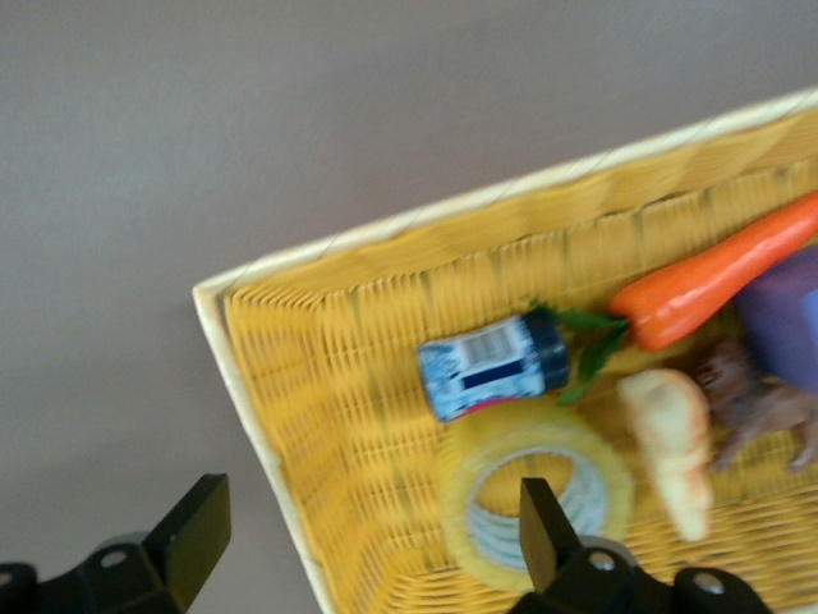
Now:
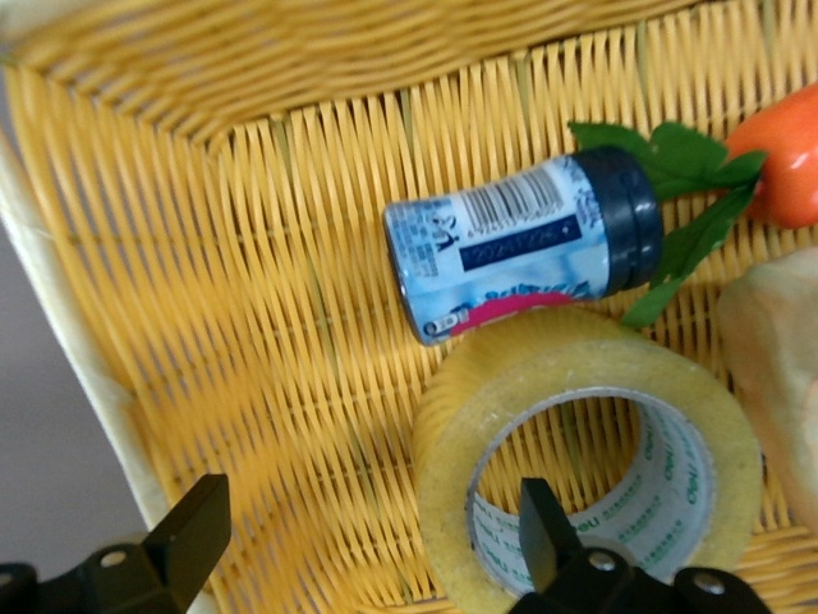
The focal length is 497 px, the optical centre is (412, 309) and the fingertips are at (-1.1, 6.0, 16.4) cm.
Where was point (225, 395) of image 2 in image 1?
[321, 449]
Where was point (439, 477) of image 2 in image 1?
[451, 498]
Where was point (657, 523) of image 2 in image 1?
[580, 519]
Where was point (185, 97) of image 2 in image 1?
[303, 290]
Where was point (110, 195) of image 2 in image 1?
[267, 349]
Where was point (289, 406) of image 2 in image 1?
[356, 451]
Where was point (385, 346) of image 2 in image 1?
[415, 414]
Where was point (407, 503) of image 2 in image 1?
[430, 509]
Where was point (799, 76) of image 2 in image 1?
[661, 254]
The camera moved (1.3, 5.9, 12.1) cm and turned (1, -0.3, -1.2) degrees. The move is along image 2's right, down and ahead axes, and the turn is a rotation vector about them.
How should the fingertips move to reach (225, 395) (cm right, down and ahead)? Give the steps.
Same point in image 1: (321, 449)
Lens distortion: small
With the camera's turn undone = (321, 449) rotated by (-1, 0.3, 1.2) degrees = (320, 456)
Disparity in x = 320 - 225 = 95 px
Pixels from centre = 320 - 412 = -92 px
Depth = (focal length × move right - pixels from centre × move ahead) / disparity = (497 × 1.3 - (-92) × 12.1) / 95 = (646.1 - (-1113.2)) / 95 = 1759.3 / 95 = 18.5 cm
Right of the camera = (x - centre x) × depth / focal length = (225 - 412) × 18.5 / 497 = -7.0 cm
Down from the camera = (y - centre y) × depth / focal length = (395 - 309) × 18.5 / 497 = 3.2 cm
From the fingertips = (right, down, depth) - fingertips = (-7.0, 3.2, 18.5) - (-1.1, 6.0, 16.4) = (-5.9, -2.8, 2.1) cm
Would the fingertips close on that exact spot? no
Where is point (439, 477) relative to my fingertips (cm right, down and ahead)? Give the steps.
Same point in image 1: (451, 498)
Lens distortion: small
With the camera's turn undone = (451, 498) rotated by (-1, 0.3, 1.2) degrees = (450, 509)
Disparity in y = 509 - 477 = 32 px
Pixels from centre = 509 - 309 = 200 px
Depth = (focal length × move down - pixels from centre × move ahead) / disparity = (497 × 5.9 - 200 × 12.1) / 32 = (2932.3 - 2420) / 32 = 512.3 / 32 = 16.0 cm
Right of the camera = (x - centre x) × depth / focal length = (439 - 412) × 16.0 / 497 = 0.9 cm
Down from the camera = (y - centre y) × depth / focal length = (477 - 309) × 16.0 / 497 = 5.4 cm
From the fingertips = (right, down, depth) - fingertips = (0.9, 5.4, 16.0) - (-1.1, 6.0, 16.4) = (2.0, -0.6, -0.4) cm
Would the fingertips close on that exact spot? yes
